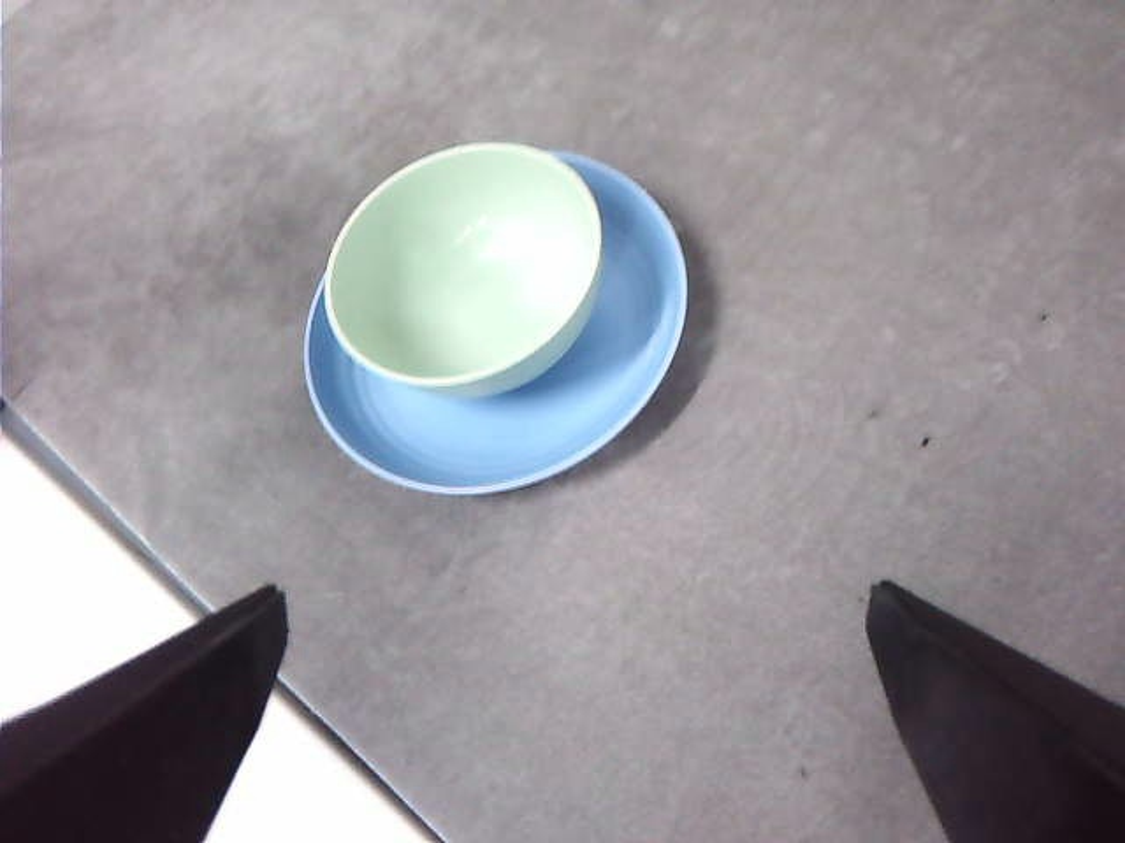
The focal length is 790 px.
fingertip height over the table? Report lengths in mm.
225
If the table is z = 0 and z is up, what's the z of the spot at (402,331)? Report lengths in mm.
27
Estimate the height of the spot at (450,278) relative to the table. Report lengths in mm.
16
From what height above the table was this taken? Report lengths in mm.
347
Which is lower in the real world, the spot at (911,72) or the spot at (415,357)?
spot at (911,72)
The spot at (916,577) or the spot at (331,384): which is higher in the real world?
spot at (331,384)
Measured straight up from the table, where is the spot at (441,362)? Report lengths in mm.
19
